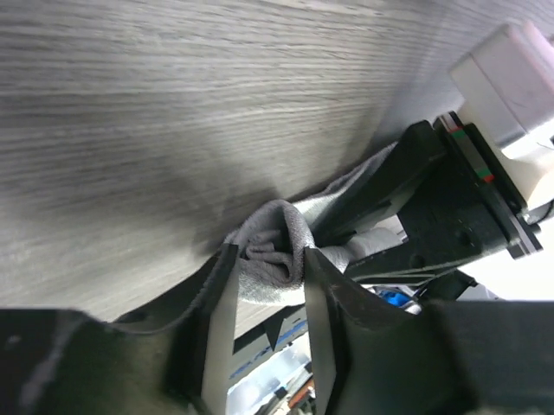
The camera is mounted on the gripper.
Q: Which is the more distant of the spot at pixel x=167, y=65 and the napkin located at x=275, y=238?
A: Farther: the napkin located at x=275, y=238
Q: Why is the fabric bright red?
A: It isn't, it's light grey.
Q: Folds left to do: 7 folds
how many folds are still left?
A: 7 folds
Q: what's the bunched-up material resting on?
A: The wood-grain surface.
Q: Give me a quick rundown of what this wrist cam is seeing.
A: The camera looks down at a grey wood-grain surface, with dark gripper fingers at the bottom edge around a bunched piece of light grey fabric. A second black gripper with a white body comes in from the right, over the same fabric. Some cluttered items are visible past the edge of the surface at the bottom right.
